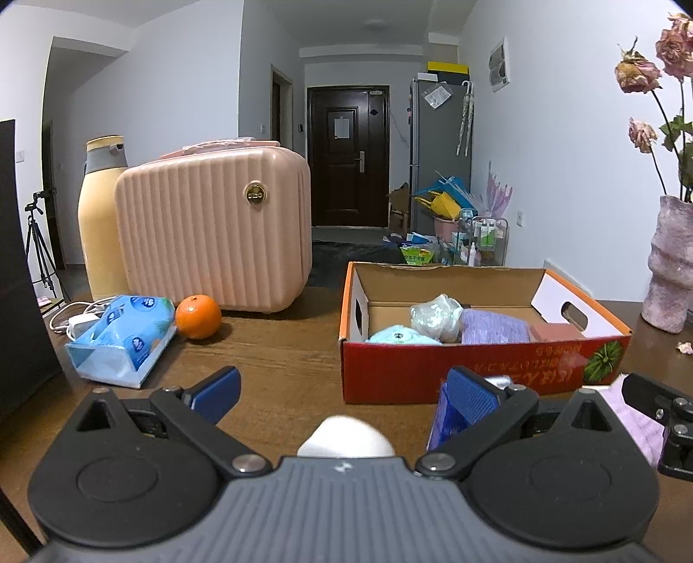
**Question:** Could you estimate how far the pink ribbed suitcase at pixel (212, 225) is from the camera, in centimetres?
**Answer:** 40 centimetres

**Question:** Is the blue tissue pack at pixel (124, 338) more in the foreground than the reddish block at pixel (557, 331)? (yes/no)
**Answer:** yes

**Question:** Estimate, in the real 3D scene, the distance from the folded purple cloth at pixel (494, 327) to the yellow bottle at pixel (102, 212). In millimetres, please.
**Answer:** 619 millimetres

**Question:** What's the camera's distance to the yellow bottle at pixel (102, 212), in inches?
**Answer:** 17 inches

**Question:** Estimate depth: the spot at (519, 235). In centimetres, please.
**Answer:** 165 centimetres

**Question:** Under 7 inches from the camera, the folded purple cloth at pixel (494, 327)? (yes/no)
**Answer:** no

